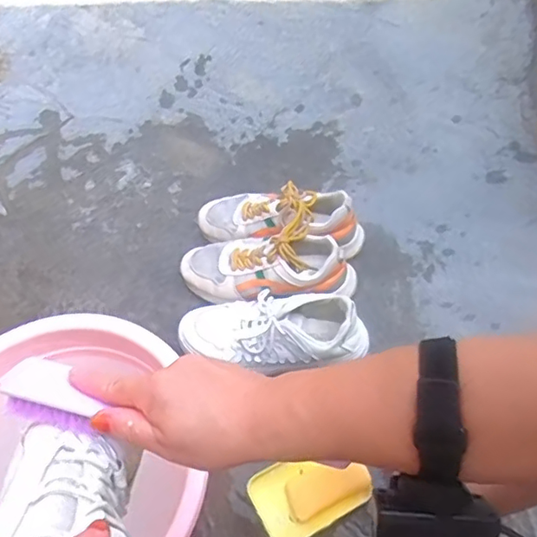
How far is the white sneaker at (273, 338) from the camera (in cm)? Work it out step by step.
Opposite edges: (182, 349), (358, 315)
Physical size across the line of sight ≈ 24.0 cm
Size in the image = √((358 - 182)² + (349 - 315)²) = 179 px
Focal length ≈ 570 px
Depth = focal length · physical size / size in the image = 570 · 24.0 / 179 = 76.4 cm
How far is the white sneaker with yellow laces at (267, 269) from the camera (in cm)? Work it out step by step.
Opposite edges: (181, 274), (351, 265)
Physical size across the line of sight ≈ 24.5 cm
Size in the image = √((351 - 181)² + (274 - 265)²) = 170 px
Depth = focal length · physical size / size in the image = 570 · 24.5 / 170 = 82.1 cm
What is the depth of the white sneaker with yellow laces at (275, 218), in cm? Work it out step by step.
Opposite edges: (200, 208), (364, 230)
Physical size across the line of sight ≈ 25.0 cm
Size in the image = √((364 - 200)² + (230 - 208)²) = 165 px
Depth = focal length · physical size / size in the image = 570 · 25.0 / 165 = 86.4 cm
